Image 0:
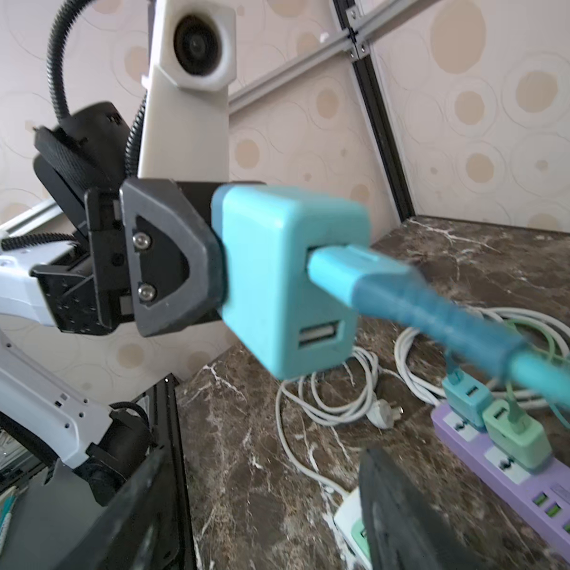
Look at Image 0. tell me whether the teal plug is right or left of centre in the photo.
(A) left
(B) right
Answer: B
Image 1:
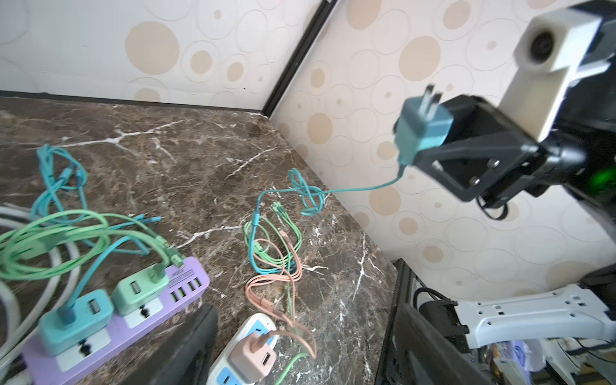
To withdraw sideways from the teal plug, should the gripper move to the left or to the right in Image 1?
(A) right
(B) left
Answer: B
